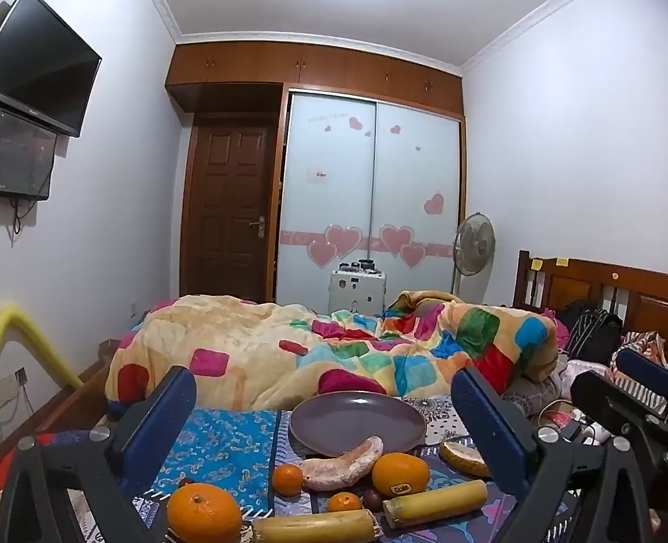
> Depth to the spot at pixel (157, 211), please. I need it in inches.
88.1 inches.
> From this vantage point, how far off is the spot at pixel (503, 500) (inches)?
9.0 inches from the camera.
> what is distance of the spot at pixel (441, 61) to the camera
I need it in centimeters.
The camera is 215.9 centimeters from the spot at pixel (441, 61).
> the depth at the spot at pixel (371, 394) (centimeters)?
About 49.0 centimeters from the camera.
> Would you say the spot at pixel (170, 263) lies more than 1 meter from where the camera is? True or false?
True
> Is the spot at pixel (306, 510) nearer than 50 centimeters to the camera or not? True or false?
True
